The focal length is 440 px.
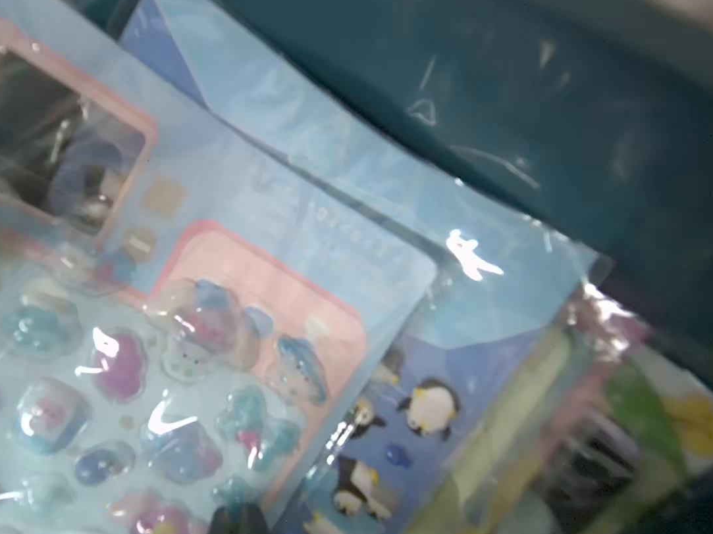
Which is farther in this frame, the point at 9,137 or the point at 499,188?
the point at 499,188

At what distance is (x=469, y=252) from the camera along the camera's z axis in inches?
3.65

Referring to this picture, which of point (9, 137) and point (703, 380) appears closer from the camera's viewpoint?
point (9, 137)

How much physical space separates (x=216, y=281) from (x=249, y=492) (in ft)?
0.141

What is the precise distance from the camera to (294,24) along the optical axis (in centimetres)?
8.3

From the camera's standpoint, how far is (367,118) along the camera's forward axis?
0.306ft

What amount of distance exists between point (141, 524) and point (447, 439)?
67 millimetres

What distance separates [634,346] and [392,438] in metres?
0.049

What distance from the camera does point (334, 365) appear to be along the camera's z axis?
0.301 feet

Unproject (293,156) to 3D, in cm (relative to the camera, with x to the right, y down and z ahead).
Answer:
(-1.3, -2.0, 8.5)

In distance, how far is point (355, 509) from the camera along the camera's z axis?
0.097m

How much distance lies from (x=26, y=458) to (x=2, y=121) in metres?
0.061

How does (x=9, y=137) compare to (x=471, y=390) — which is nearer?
(x=9, y=137)

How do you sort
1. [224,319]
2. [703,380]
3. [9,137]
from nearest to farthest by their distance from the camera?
[9,137] → [224,319] → [703,380]

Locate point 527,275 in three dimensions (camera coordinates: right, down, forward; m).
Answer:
(0.030, 0.002, 0.094)

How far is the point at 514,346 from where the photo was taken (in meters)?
0.095

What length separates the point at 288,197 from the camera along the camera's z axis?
8.5 cm

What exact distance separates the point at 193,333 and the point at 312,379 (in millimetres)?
26

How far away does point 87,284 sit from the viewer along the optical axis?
0.246 ft

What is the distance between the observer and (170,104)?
0.076 m

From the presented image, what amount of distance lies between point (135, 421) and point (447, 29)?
0.292 ft

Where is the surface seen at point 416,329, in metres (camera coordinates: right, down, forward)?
(0.011, 0.012, 0.096)

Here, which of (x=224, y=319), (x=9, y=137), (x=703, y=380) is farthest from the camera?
(x=703, y=380)
